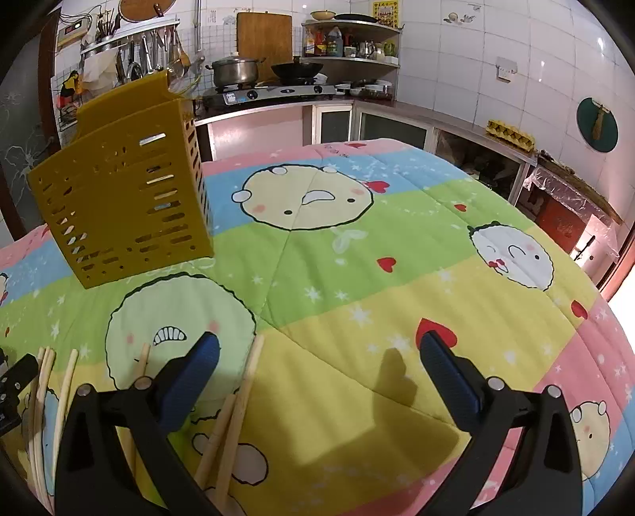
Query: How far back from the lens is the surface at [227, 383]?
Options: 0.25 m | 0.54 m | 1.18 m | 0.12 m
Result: 0.12 m
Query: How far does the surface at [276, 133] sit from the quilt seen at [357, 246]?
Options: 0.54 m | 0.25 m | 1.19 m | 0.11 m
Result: 1.19 m
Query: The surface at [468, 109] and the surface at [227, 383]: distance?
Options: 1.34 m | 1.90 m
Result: 1.90 m
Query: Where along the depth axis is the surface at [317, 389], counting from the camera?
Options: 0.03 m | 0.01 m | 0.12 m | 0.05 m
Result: 0.12 m
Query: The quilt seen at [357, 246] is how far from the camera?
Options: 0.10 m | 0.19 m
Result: 0.19 m
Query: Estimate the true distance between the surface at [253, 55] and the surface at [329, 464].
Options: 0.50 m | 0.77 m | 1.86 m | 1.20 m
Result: 1.86 m
